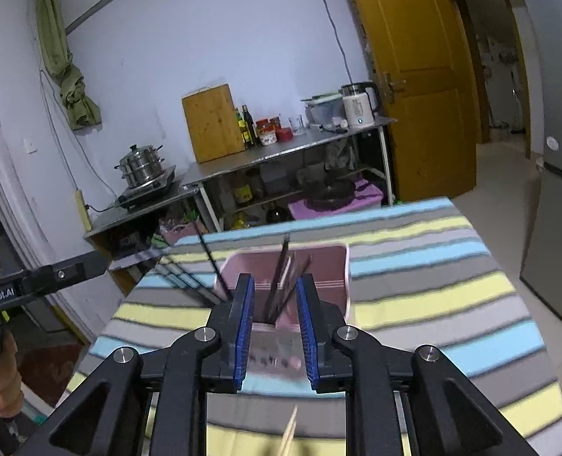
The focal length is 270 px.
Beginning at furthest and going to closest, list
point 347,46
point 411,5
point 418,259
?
point 347,46, point 411,5, point 418,259

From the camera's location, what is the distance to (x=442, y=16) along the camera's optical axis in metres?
1.123

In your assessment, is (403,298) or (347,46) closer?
(403,298)

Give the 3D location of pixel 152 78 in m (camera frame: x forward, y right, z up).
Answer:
(1.357, -0.806, 0.934)

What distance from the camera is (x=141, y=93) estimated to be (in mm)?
1382

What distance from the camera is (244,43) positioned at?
1374 millimetres

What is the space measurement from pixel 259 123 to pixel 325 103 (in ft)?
1.403

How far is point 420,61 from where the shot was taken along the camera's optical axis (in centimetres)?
126.1

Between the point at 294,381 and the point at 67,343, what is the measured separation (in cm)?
172.2

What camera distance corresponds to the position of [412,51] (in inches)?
48.27

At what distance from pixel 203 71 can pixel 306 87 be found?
663 millimetres

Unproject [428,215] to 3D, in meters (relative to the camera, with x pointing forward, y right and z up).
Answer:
(0.523, 0.321, 0.024)

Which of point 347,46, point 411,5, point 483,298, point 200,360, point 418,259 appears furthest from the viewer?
point 347,46

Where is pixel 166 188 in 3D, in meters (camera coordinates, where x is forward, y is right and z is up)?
(1.290, -0.591, 0.198)

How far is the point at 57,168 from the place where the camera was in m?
1.071

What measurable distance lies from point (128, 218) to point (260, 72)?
3.820 ft

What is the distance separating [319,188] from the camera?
1.551m

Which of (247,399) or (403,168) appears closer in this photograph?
(247,399)

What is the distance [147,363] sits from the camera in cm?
6.9

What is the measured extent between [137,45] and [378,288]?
1840 millimetres

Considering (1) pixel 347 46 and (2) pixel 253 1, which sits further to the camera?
(1) pixel 347 46

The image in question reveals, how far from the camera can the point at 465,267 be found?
348 mm

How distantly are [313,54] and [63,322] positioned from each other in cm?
223.1
